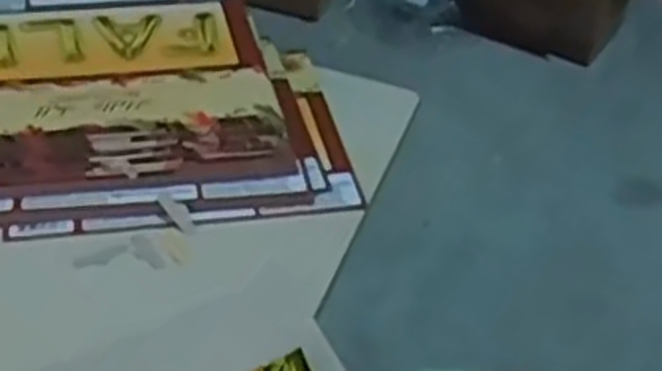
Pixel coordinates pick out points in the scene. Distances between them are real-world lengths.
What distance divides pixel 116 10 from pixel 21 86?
0.312 feet

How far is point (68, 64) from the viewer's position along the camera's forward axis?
0.551 metres

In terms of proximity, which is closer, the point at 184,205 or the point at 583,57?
the point at 184,205

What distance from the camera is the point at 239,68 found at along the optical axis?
1.819 ft

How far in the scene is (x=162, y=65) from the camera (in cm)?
55.3

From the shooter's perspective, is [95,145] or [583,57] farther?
[583,57]

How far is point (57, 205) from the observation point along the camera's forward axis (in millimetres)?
503

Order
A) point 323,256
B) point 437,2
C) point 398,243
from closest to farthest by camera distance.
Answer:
point 323,256 → point 398,243 → point 437,2

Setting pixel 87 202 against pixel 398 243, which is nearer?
pixel 87 202

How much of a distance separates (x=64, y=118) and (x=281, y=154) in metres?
0.117

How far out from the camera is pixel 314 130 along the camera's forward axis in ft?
1.879

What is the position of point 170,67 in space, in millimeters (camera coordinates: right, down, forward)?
(-92, -68, 554)

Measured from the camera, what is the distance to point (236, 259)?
1.563 ft

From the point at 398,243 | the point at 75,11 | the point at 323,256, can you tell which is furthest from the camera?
the point at 398,243

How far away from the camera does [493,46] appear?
224.2cm

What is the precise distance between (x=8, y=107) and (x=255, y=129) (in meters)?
0.131

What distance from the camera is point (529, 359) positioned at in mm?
1777

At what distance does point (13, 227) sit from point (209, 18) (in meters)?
0.182

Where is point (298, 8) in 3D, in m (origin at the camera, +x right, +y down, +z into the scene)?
(-0.072, -0.393, 2.149)

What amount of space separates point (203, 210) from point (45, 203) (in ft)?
0.268

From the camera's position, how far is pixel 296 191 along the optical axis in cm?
53.1

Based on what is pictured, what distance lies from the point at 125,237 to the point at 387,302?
4.097 ft

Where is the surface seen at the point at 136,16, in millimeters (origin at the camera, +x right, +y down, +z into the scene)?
(-120, -104, 597)
